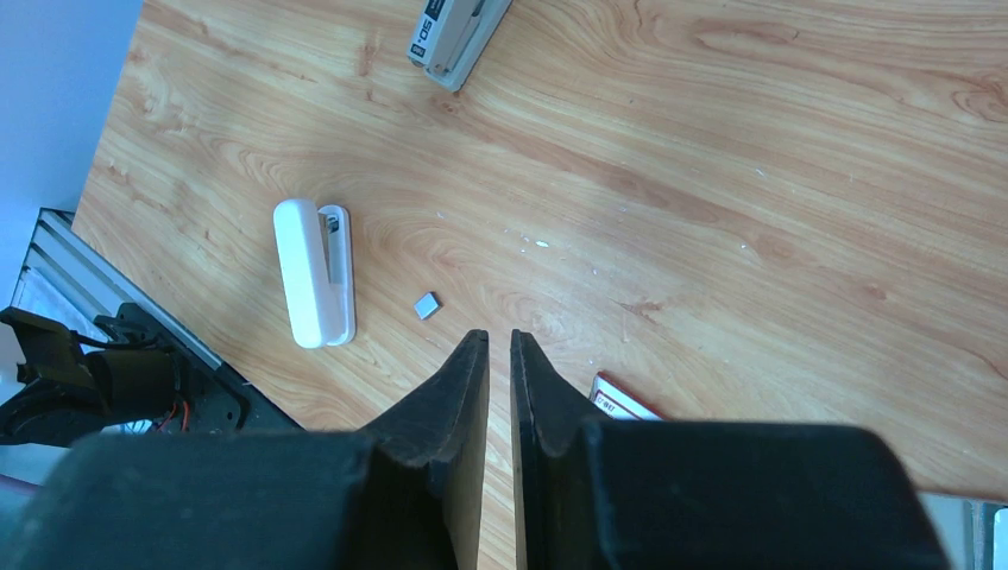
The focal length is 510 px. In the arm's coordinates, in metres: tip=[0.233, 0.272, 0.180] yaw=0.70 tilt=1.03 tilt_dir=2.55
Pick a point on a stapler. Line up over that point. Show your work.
Stapler: pixel (457, 24)
Where the gripper would land: (613, 336)
Gap right in the image ≈ -0.086 m
Gap up in the image ≈ 0.201 m
Image right, in the arm's axes = (cos(yaw), sin(yaw)) = (cos(0.70), sin(0.70)) = (0.765, 0.644)
Image up, in the arm's axes = (-sin(yaw), cos(yaw)) = (-0.644, 0.765)
Move = gap right × image right + gap up × image up = -0.086 × (0.765, 0.644) + 0.201 × (-0.644, 0.765) = (-0.195, 0.098) m
New position = tip + move = (0.233, 0.272) + (-0.195, 0.098) = (0.038, 0.370) m
Length of the move = √((-0.195)² + 0.098²) = 0.218 m
Lined up before the move (within 0.02 m)? 0.218 ≥ 0.02, so no
